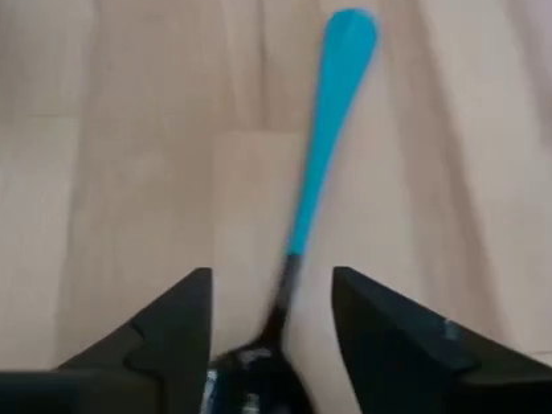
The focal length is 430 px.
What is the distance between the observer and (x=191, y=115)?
154 millimetres

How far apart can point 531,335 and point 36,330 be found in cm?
15.4

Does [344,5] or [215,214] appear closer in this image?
[215,214]

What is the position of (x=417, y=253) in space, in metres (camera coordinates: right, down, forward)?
(0.047, 0.015, 0.149)

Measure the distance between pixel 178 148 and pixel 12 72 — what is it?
6.9 cm

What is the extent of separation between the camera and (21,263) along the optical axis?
125mm

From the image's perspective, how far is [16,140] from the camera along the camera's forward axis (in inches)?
5.49

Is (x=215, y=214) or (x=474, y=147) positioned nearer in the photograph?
(x=215, y=214)

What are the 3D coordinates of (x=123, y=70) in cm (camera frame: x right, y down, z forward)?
(-5.7, -5.1, 15.6)

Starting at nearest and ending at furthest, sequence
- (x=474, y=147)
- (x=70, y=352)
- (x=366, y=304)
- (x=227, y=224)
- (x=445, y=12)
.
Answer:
(x=366, y=304)
(x=70, y=352)
(x=227, y=224)
(x=474, y=147)
(x=445, y=12)

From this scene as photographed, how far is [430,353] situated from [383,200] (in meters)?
0.093

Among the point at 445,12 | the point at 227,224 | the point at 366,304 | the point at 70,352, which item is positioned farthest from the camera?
the point at 445,12

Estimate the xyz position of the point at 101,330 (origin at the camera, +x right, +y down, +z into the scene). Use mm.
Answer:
(-52, 37, 123)

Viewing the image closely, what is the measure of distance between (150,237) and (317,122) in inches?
2.84

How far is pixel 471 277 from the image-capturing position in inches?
5.89

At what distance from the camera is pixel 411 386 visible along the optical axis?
7.1 cm

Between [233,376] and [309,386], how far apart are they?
2.6cm

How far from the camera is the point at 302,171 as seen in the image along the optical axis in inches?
6.02

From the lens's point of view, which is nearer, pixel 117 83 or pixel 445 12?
pixel 117 83

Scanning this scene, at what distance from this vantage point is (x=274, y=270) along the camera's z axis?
0.138m

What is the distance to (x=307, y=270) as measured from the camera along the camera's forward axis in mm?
140

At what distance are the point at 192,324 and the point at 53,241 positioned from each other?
3.08 inches

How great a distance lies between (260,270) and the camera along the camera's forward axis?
138mm
